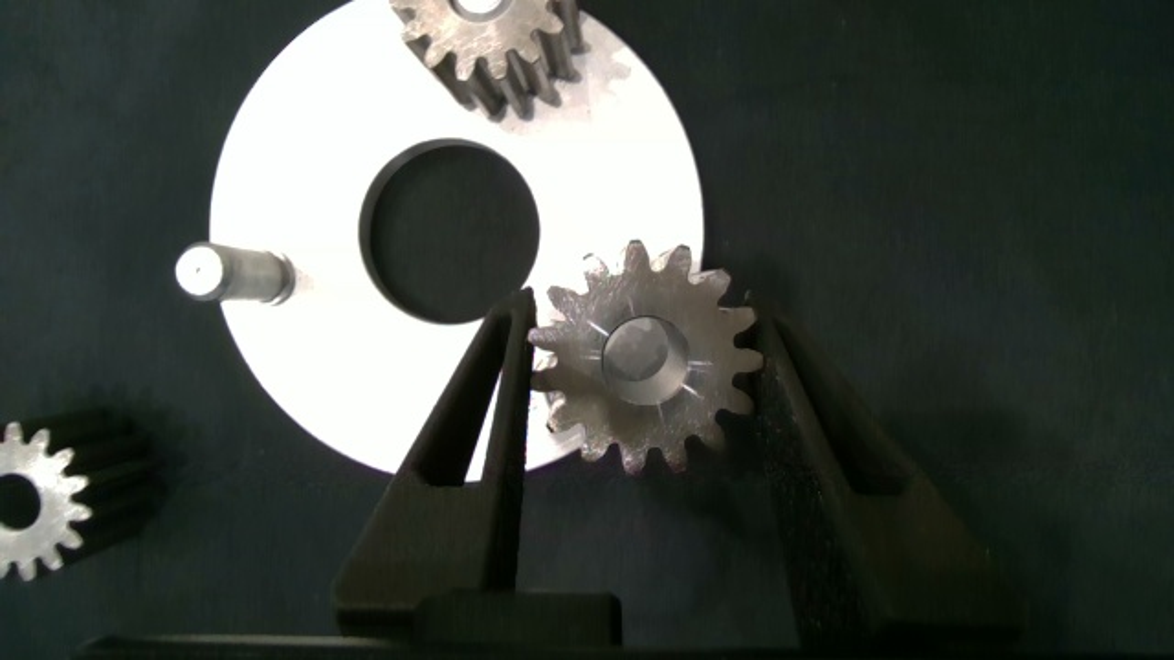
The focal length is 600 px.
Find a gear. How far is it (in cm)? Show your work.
Pixel: (650, 358)
Edges: (638, 242), (654, 447)
Apparent size = √((654 − 638)² + (447 − 242)²) = 206 px
Real size ≈ 3.6 cm
Distance from the camera = focal length × real size ÷ apparent size = 600 × 3.6 ÷ 206 = 10.5 cm
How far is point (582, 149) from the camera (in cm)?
15.7
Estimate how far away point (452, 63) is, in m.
0.136
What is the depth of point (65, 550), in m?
0.157
